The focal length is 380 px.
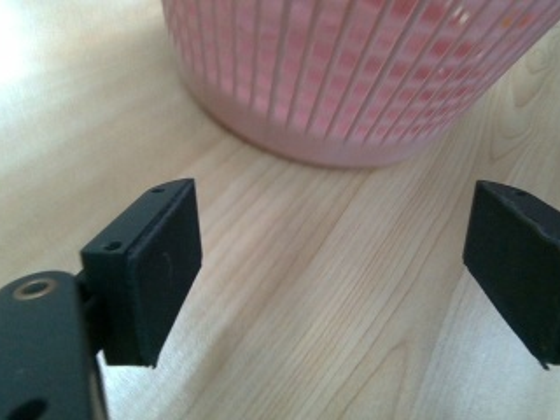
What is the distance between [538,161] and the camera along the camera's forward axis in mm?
237

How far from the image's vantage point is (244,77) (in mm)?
166

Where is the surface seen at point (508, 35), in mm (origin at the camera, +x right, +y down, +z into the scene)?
(83, -63, 131)

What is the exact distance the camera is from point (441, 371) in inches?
6.14

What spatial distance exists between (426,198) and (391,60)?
0.092 metres

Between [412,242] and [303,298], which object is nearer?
[303,298]

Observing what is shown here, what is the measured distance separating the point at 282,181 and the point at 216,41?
0.234 ft

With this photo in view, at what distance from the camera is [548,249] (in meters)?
0.072

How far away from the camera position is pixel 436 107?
16.5 cm

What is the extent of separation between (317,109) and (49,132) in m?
0.127

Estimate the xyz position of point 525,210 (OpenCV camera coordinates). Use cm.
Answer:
(5.6, 0.0, 8.2)

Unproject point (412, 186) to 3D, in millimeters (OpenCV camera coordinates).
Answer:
(74, -13, 208)

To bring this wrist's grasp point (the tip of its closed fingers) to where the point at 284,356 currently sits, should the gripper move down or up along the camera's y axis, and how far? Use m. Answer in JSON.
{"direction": "down", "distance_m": 0.051}

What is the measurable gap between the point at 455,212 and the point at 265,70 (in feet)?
0.417

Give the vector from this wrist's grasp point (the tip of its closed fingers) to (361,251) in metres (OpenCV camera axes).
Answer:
(0.020, 0.013, 0.069)

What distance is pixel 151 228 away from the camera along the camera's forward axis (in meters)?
0.082

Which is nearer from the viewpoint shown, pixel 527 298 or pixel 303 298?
pixel 527 298

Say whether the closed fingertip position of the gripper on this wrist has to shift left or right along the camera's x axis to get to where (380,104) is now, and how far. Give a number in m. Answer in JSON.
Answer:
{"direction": "right", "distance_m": 0.024}

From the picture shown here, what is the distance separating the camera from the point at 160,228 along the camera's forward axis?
83 mm

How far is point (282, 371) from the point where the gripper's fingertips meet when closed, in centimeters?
6.9

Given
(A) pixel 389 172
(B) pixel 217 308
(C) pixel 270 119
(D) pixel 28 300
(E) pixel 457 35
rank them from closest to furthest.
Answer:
1. (D) pixel 28 300
2. (E) pixel 457 35
3. (B) pixel 217 308
4. (C) pixel 270 119
5. (A) pixel 389 172

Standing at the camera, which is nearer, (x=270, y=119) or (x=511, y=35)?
(x=511, y=35)

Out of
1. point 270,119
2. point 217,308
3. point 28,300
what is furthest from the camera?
point 270,119

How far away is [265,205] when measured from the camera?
185 millimetres

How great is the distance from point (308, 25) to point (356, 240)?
9.8 cm

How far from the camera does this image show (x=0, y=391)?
0.051 m

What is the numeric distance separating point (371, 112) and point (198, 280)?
10.3 cm
